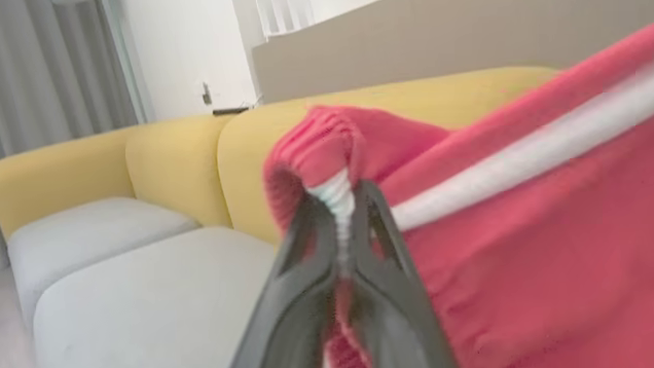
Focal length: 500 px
(1) I want to know how far point column 130, row 133 is from the camera.
[A] 1102 centimeters
[B] 266 centimeters
[C] 541 centimeters
Solution: B
(2) Verify: point column 216, row 347 has smaller depth from the camera than point column 115, row 226.
[A] Yes
[B] No
Solution: A
(3) What's farther from the viewpoint: point column 628, row 188 or point column 219, row 45?
[A] point column 219, row 45
[B] point column 628, row 188
Solution: A
(4) Tell me the distance from the camera to point column 19, row 119.
[A] 203 centimeters
[B] 482 centimeters
[C] 312 centimeters
Solution: C
(5) Can you measure point column 216, row 347 to point column 219, row 45?
[A] 154 centimeters
[B] 96 centimeters
[C] 399 centimeters
[D] 248 centimeters
Solution: A
